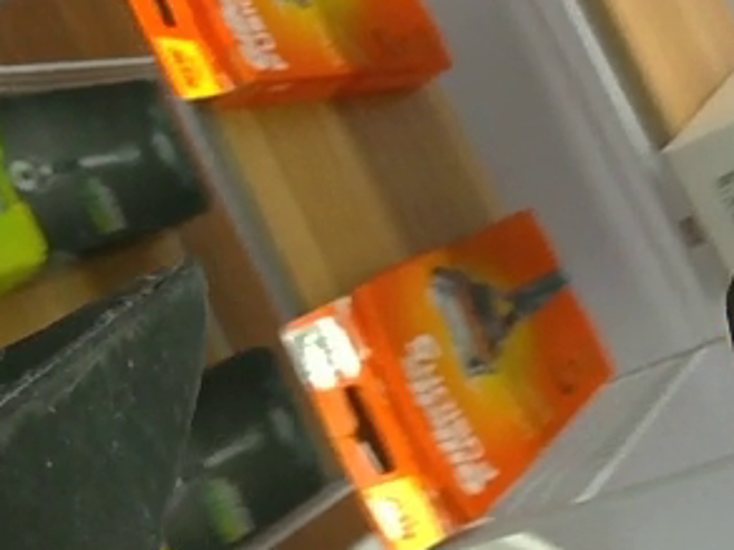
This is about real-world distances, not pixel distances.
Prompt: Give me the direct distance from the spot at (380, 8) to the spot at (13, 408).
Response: approximately 42.6 cm

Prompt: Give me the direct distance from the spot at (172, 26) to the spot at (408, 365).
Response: approximately 16.0 cm

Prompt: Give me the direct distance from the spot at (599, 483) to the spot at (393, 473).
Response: approximately 7.8 cm

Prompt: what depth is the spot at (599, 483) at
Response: approximately 37.6 cm

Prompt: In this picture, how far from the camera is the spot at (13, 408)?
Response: approximately 9.5 cm

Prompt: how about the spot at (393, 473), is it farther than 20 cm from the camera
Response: yes

